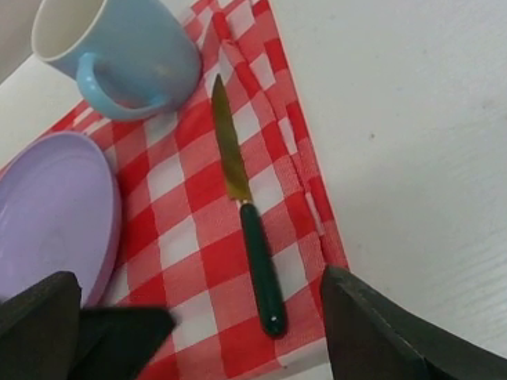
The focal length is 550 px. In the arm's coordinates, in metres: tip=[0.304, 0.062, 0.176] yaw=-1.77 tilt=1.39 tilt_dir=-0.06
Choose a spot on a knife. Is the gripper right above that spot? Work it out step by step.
Knife: at (265, 286)
Going straight down, the gripper lands at: (412, 366)
Error right in the image ≈ -0.062 m
Error up in the image ≈ 0.047 m
Image right, in the arm's axes = (cos(yaw), sin(yaw)) = (cos(-1.77), sin(-1.77)) = (-0.198, -0.980)
Image up, in the arm's axes = (-sin(yaw), cos(yaw)) = (0.980, -0.198)
Move = error right * image right + error up * image up = -0.062 * (-0.198, -0.980) + 0.047 * (0.980, -0.198) = (0.058, 0.051) m
New position = tip + move = (0.304, 0.062) + (0.058, 0.051) = (0.362, 0.113) m
Distance to move = sqrt(0.058^2 + 0.051^2) = 0.077 m
Lined up (within 0.02 m)? 0.077 >= 0.02, so no
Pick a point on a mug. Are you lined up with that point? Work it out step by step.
Mug: at (102, 28)
Going straight down, the gripper lands at: (412, 366)
Error right in the image ≈ -0.114 m
Error up in the image ≈ 0.198 m
Image right, in the arm's axes = (cos(yaw), sin(yaw)) = (cos(-1.77), sin(-1.77)) = (-0.198, -0.980)
Image up, in the arm's axes = (-sin(yaw), cos(yaw)) = (0.980, -0.198)
Move = error right * image right + error up * image up = -0.114 * (-0.198, -0.980) + 0.198 * (0.980, -0.198) = (0.217, 0.073) m
New position = tip + move = (0.304, 0.062) + (0.217, 0.073) = (0.521, 0.135) m
Distance to move = sqrt(0.217^2 + 0.073^2) = 0.229 m
Lined up (within 0.02 m)? 0.229 >= 0.02, so no
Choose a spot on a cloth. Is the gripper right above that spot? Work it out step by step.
Cloth: at (183, 263)
Going straight down, the gripper lands at: (412, 366)
Error right in the image ≈ -0.127 m
Error up in the image ≈ 0.077 m
Image right, in the arm's axes = (cos(yaw), sin(yaw)) = (cos(-1.77), sin(-1.77)) = (-0.198, -0.980)
Image up, in the arm's axes = (-sin(yaw), cos(yaw)) = (0.980, -0.198)
Move = error right * image right + error up * image up = -0.127 * (-0.198, -0.980) + 0.077 * (0.980, -0.198) = (0.101, 0.109) m
New position = tip + move = (0.304, 0.062) + (0.101, 0.109) = (0.405, 0.171) m
Distance to move = sqrt(0.101^2 + 0.109^2) = 0.149 m
Lined up (within 0.02 m)? 0.149 >= 0.02, so no
